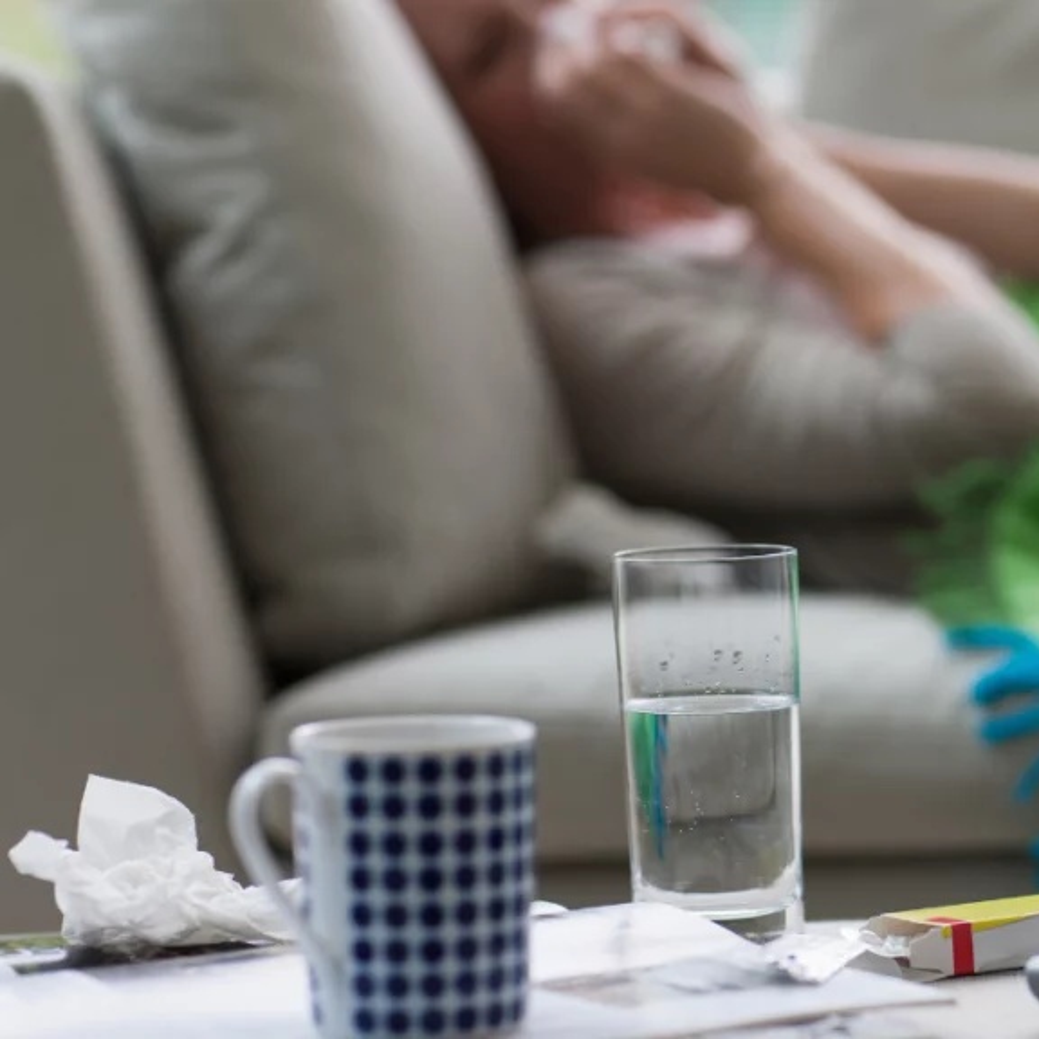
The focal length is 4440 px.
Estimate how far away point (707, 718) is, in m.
1.81
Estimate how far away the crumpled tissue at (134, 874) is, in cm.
175.9
